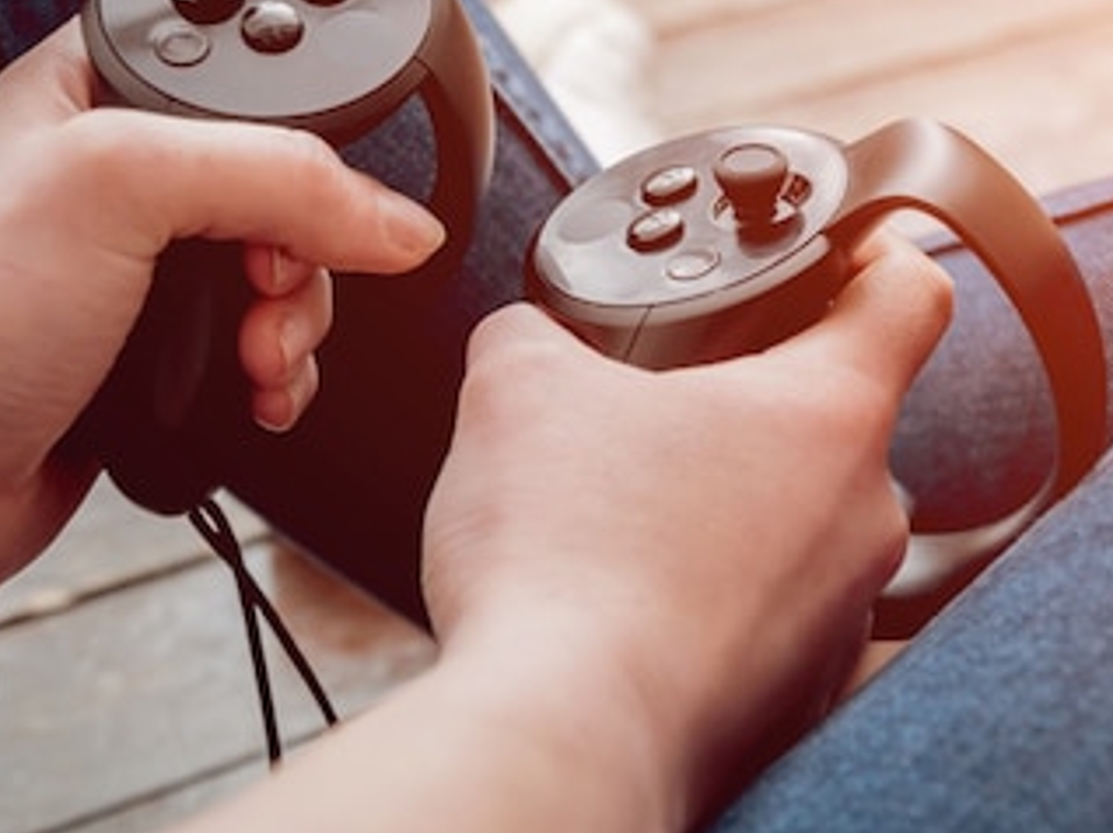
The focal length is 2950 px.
Compute the depth of the controller cord at [253, 617] in camera coordinates.
Options: 54.2 centimetres | 111.2 centimetres
-> 54.2 centimetres
Which one is deeper in the image, the white shoe at [586, 61] or the black game controller at [208, 54]?
Options: the black game controller | the white shoe
-> the white shoe
